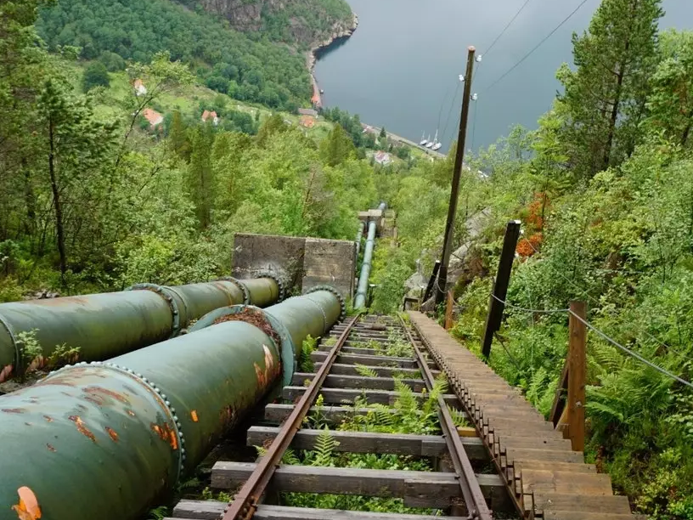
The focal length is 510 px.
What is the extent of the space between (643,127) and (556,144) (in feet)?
13.5

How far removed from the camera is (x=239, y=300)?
481 inches

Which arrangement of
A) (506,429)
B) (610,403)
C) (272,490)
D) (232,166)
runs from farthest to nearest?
(232,166), (610,403), (506,429), (272,490)

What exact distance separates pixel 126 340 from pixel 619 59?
67.1 ft

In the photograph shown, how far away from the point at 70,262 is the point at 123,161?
13.0ft

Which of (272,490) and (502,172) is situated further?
(502,172)

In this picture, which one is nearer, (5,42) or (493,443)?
(493,443)

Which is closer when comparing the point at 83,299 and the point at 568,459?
the point at 568,459

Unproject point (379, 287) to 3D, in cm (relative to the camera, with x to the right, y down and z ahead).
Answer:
(195, 153, 2951)

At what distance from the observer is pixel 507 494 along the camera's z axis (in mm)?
3973

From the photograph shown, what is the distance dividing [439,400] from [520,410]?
88 cm

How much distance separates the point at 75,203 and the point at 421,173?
5755 centimetres

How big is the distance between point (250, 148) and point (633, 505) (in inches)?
1793

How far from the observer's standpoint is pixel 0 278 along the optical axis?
1427 centimetres

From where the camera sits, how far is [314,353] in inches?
353

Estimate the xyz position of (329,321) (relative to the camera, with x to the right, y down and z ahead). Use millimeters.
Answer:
(-404, 1521, 13005)

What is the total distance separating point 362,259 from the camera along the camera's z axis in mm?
36132

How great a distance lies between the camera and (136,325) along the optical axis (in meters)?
7.93

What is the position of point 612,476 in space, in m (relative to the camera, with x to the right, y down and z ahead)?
(2.82, 2.27, 5.40)

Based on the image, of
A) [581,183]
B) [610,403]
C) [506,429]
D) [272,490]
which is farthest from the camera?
[581,183]

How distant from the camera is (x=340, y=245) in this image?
2121 cm

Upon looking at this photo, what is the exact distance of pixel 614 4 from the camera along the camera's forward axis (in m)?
19.3

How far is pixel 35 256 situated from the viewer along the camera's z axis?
55.8ft
